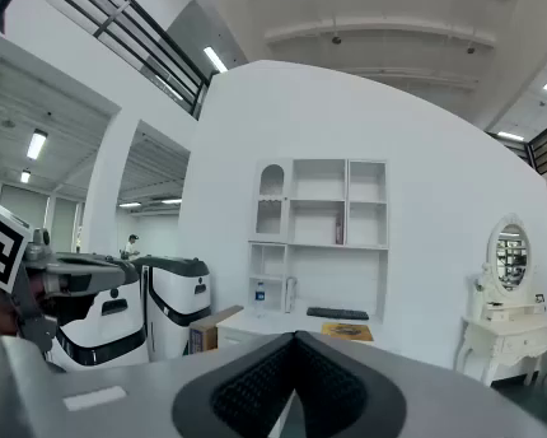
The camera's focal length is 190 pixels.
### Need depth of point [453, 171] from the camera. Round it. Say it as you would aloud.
One hundred twenty-one centimetres.

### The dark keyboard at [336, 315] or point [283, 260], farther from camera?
Point [283, 260].

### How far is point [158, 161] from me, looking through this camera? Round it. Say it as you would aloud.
Two hundred eighty-four centimetres.

